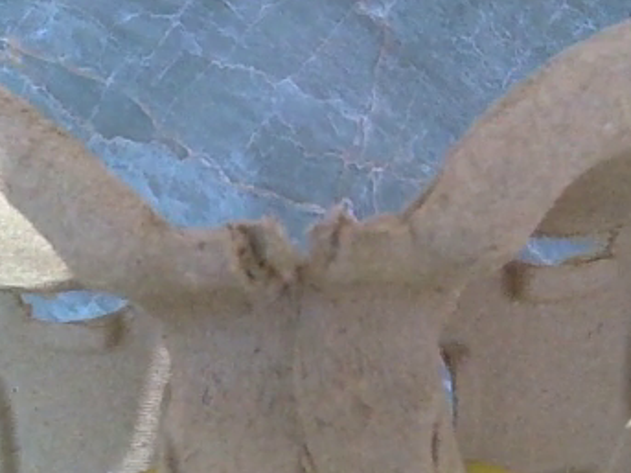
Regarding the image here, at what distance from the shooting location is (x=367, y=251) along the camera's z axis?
0.066m

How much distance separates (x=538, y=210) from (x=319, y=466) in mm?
30

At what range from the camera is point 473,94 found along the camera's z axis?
237 millimetres

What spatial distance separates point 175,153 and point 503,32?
0.382ft

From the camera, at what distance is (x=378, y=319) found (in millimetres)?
65

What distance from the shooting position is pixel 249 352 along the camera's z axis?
0.065 m

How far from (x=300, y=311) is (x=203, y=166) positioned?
179 mm

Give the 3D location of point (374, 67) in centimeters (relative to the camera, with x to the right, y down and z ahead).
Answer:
(2.0, -5.6, 23.9)

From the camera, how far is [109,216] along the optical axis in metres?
0.065

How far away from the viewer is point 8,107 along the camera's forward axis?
0.066 metres

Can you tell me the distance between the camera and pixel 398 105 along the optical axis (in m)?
0.238

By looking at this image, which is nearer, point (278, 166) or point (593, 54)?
point (593, 54)

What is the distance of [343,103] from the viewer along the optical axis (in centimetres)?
23.8

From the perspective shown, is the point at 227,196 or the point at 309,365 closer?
the point at 309,365

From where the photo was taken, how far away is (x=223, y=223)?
0.236 meters

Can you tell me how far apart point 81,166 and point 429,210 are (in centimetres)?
3.2

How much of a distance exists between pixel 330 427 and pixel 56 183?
3.3 centimetres

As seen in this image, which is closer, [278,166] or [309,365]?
[309,365]

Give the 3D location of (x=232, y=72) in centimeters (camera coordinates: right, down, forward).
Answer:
(-2.8, -5.5, 24.0)

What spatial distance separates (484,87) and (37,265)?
0.185 m

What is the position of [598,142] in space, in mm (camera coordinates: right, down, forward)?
(27, -9, 68)
